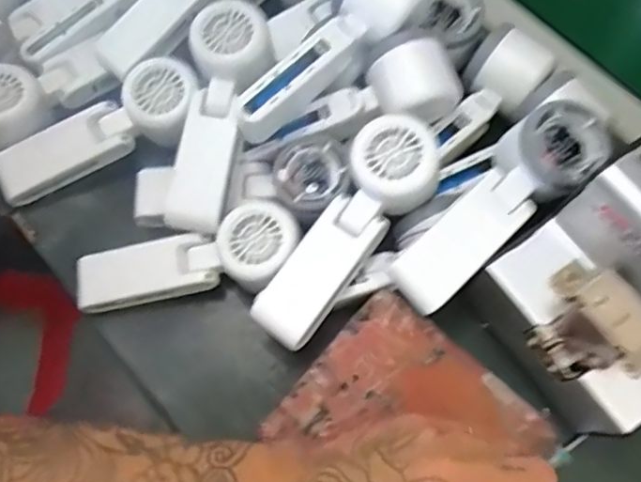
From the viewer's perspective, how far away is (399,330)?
1.269 ft

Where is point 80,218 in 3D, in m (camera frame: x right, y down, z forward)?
(-0.190, -0.018, 0.461)

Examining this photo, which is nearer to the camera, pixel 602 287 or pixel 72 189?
pixel 602 287

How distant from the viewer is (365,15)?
0.419 m

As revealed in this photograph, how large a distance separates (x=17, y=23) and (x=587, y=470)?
0.556m

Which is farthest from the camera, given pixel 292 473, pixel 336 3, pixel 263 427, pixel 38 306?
pixel 38 306

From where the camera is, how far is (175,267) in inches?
16.10

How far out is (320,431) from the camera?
1.210ft

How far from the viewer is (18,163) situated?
0.441 m

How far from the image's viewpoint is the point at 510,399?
374 mm

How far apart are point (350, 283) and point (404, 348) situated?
56mm

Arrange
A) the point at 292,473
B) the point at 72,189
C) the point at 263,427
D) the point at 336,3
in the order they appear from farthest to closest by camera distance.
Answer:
the point at 72,189
the point at 336,3
the point at 263,427
the point at 292,473

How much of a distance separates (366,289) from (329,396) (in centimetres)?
7.5

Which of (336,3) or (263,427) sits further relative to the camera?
(336,3)

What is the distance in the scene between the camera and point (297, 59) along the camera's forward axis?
1.288 feet

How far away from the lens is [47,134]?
1.450ft

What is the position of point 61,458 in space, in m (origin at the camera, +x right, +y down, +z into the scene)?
(-0.136, 0.114, 0.304)

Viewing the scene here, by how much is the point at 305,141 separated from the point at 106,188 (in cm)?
16.9

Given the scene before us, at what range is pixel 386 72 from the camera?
1.354 ft

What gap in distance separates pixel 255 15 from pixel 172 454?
303 millimetres

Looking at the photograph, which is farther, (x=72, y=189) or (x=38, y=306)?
(x=38, y=306)

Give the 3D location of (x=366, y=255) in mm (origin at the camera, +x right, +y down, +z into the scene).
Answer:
(31, 9, 390)

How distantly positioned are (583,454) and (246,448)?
0.775 ft
